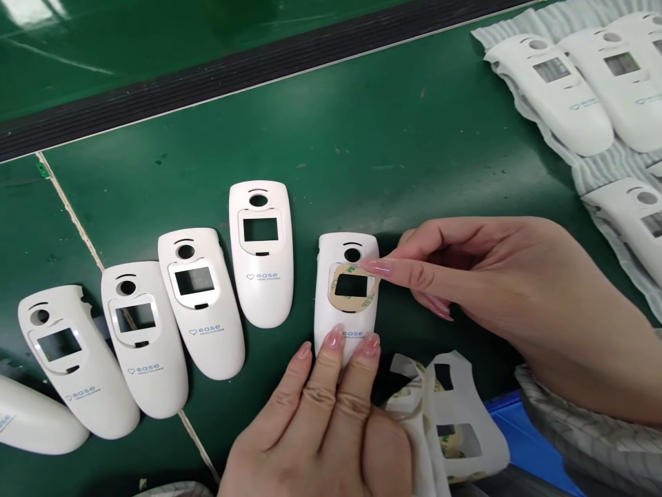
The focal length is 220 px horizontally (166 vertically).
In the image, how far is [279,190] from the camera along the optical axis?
14.7 cm

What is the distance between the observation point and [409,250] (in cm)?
13.9

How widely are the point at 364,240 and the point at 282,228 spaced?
58mm

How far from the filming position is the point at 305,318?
160mm

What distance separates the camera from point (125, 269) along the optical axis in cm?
11.3

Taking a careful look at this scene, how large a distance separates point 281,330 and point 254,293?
0.143 ft

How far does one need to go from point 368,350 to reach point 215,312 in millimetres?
101

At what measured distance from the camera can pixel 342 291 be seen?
0.170 meters

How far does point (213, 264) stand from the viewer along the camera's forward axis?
5.09 inches

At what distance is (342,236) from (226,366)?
0.459 feet

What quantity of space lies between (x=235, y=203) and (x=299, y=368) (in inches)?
5.57

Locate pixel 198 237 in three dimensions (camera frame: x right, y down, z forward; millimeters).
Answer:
(-88, -10, 128)

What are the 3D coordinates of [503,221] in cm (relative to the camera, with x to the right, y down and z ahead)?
(8.2, -1.8, 13.2)

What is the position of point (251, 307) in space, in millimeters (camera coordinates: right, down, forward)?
(-54, 54, 139)

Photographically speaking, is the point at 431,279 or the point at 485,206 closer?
the point at 431,279

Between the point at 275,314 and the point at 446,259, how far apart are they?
0.121m

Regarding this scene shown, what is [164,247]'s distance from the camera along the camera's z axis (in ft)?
0.398

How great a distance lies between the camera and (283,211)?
0.145 m

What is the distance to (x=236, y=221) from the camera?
0.135 meters
